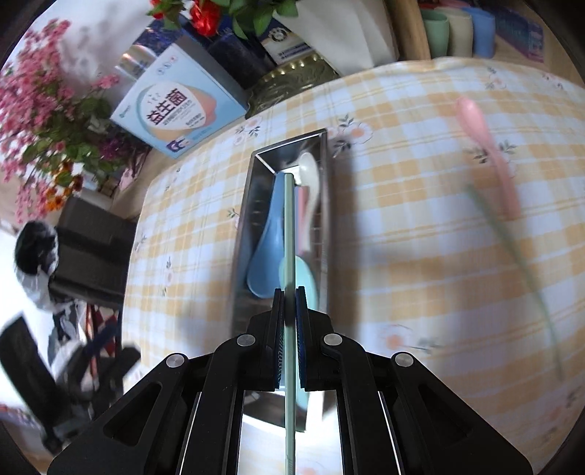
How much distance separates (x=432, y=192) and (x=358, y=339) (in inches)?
5.88

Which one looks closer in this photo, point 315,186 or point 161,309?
point 315,186

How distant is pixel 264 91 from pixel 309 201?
0.374 metres

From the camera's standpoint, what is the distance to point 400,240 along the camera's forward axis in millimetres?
181

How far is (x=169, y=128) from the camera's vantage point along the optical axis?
441 millimetres

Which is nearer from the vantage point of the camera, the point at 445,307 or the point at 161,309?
the point at 445,307

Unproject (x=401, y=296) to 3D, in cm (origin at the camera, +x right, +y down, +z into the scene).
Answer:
(9.3, 4.5, 16.6)

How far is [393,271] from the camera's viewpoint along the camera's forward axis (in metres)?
0.176

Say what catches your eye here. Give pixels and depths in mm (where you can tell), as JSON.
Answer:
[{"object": "white spoon", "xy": [309, 171], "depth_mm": 228}, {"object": "blue spoon", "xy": [266, 249], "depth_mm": 230}, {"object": "pink spoon", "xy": [486, 145]}, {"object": "teal spoon", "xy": [309, 281]}, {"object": "pale green chopstick", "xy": [289, 234]}, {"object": "long metal tray", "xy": [245, 219], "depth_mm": 226}]

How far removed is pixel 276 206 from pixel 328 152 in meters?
0.077

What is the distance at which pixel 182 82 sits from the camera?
330 mm

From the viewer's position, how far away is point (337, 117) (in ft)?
0.866

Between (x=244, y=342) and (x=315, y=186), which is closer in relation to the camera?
(x=244, y=342)

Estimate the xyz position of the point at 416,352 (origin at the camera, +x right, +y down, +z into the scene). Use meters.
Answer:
(0.102, 0.088, 0.144)

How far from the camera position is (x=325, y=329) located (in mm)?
86

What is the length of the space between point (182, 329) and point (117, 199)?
2.910ft

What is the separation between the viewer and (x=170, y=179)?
1.468 ft

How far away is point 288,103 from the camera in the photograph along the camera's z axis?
32.6cm
